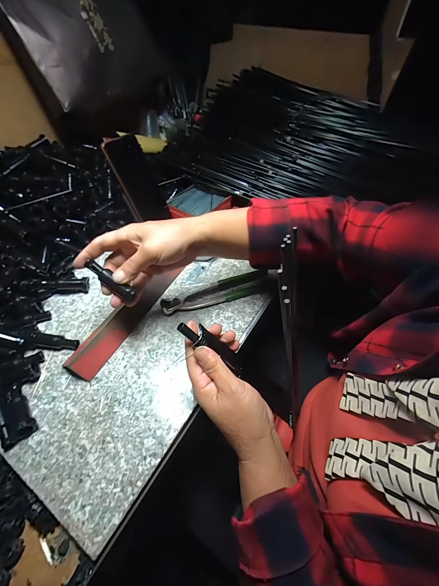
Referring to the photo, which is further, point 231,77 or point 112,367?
point 231,77

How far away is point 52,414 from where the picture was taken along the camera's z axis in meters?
0.29

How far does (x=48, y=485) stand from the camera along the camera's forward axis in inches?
9.99

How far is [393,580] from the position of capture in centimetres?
15.7

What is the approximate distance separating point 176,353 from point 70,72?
56.1 cm

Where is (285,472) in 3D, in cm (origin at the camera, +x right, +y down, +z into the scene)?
(6.4, 17.3, 23.3)

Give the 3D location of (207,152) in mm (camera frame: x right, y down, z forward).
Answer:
(-29, -331, 567)

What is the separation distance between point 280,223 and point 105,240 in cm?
21.8

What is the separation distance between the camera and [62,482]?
0.26 meters

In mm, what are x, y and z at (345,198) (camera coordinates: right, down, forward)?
(171, -128, 326)

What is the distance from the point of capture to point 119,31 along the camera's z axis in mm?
619

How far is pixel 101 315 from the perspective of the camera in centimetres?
38.7

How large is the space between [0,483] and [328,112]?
2.751 ft

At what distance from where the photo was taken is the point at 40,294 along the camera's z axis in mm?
400

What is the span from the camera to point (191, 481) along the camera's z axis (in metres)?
0.39

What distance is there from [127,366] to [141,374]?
0.082 feet

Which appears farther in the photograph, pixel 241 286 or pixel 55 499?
pixel 241 286

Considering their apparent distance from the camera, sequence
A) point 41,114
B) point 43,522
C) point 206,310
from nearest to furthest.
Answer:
1. point 43,522
2. point 206,310
3. point 41,114

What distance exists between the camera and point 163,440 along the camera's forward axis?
0.28 metres

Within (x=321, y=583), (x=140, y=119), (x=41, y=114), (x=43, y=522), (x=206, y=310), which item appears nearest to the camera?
(x=321, y=583)

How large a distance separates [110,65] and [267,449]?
720 millimetres

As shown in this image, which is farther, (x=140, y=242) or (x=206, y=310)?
(x=206, y=310)

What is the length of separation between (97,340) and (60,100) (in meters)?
0.47
